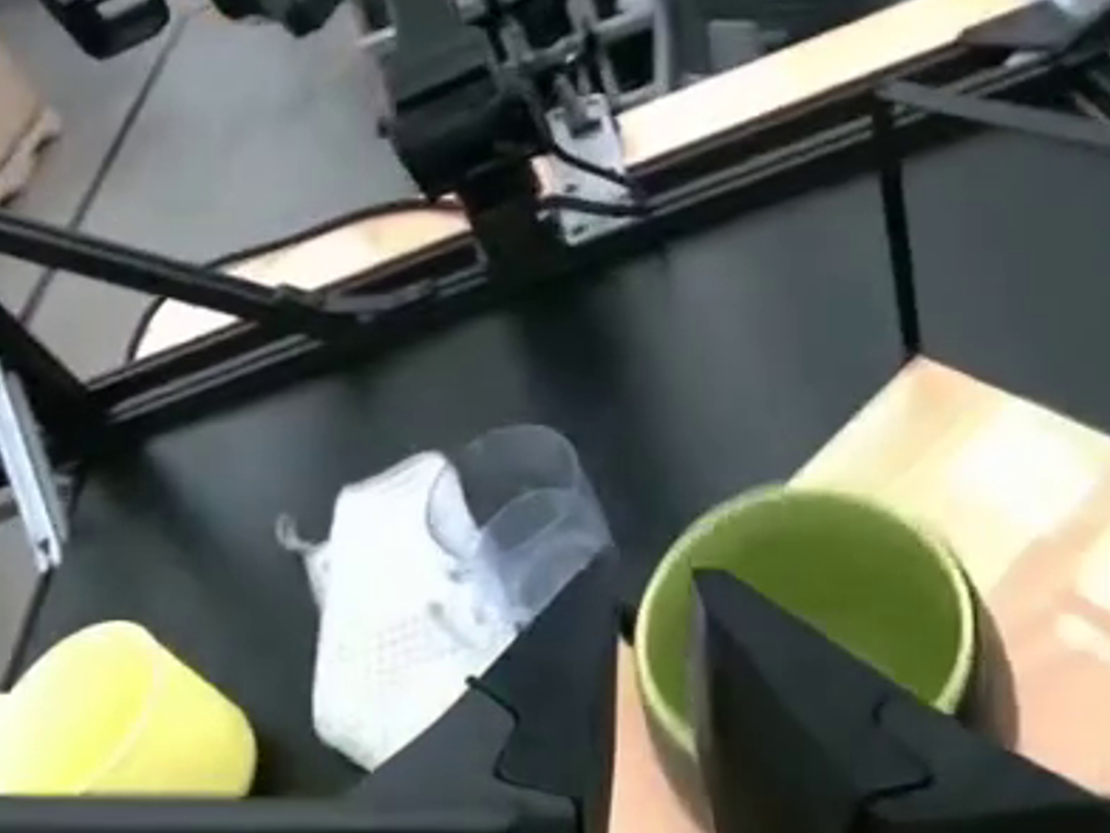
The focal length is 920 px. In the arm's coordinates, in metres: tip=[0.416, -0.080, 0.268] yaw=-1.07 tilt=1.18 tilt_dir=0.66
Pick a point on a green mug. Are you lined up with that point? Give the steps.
Green mug: at (839, 593)
Spot straight below the gripper: below the image
Offset right in the image ≈ 0.020 m
Offset up in the image ≈ 0.094 m
Image right, in the arm's axes = (cos(yaw), sin(yaw)) = (cos(-1.07), sin(-1.07)) = (0.480, -0.877)
Image up, in the arm's axes = (-sin(yaw), cos(yaw)) = (0.877, 0.480)
Move = offset right * image right + offset up * image up = 0.020 * (0.480, -0.877) + 0.094 * (0.877, 0.480) = (0.092, 0.028) m
Target = tip + move = (0.416, -0.080) + (0.092, 0.028) = (0.508, -0.052) m
Distance to move = sqrt(0.092^2 + 0.028^2) = 0.096 m
Lined up (within 0.02 m)? 0.096 >= 0.02, so no
